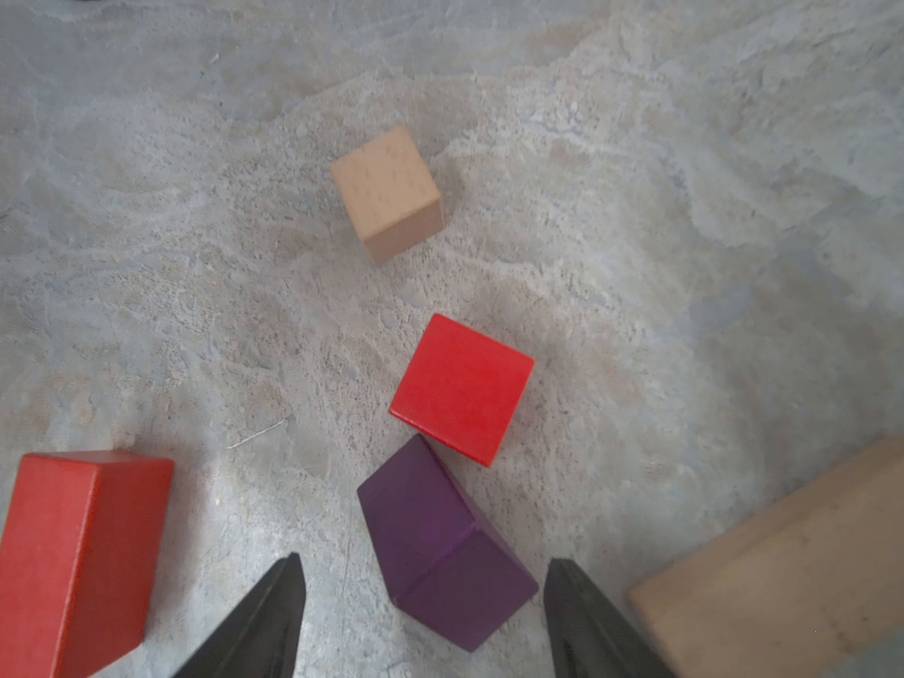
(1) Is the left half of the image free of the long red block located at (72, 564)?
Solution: no
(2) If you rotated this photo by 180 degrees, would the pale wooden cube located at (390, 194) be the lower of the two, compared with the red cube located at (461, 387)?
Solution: yes
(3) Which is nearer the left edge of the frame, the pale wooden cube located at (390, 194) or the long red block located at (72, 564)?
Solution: the long red block
